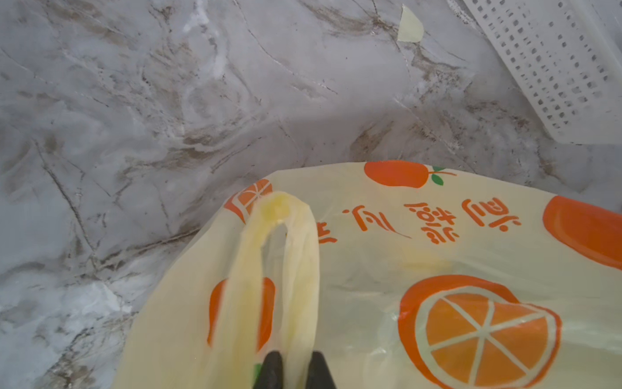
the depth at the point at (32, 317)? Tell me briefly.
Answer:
Approximately 8.2 inches.
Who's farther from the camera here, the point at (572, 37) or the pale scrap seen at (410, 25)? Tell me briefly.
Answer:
The pale scrap seen at (410, 25).
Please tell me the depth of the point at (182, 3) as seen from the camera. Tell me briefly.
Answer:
Roughly 10.5 inches from the viewpoint.
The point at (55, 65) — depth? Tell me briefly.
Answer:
The camera is 9.1 inches from the point at (55, 65).
